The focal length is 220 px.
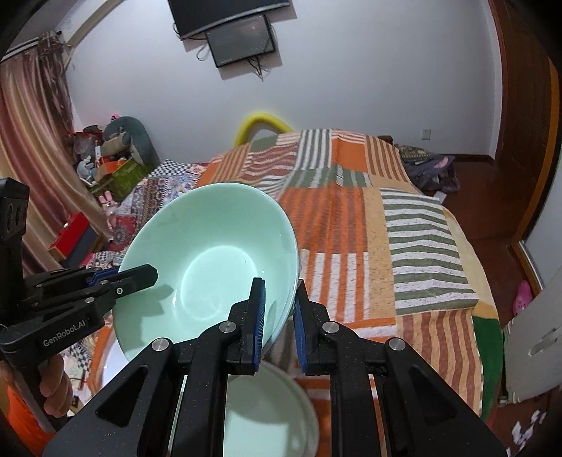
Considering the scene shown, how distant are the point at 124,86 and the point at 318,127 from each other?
159.9 centimetres

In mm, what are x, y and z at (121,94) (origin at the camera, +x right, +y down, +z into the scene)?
(-1259, -1143, 1165)

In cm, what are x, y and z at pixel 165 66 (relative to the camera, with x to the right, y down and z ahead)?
(-78.7, -120.2, 106.1)

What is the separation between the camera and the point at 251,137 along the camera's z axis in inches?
57.43

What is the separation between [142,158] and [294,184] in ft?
4.893

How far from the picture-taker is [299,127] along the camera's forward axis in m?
1.397

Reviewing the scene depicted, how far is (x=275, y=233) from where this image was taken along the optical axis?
14.3cm

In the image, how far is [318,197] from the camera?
0.401 meters

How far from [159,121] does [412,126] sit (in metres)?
1.945

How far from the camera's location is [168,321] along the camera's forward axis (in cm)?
15.1

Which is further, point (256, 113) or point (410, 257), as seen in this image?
point (256, 113)

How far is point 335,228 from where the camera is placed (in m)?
0.348

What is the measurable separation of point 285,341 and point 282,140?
2.185 ft

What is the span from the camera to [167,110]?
1318 millimetres

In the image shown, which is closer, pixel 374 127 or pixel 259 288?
pixel 259 288

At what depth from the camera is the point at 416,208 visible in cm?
32.2

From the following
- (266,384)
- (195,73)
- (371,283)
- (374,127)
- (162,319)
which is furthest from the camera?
(374,127)
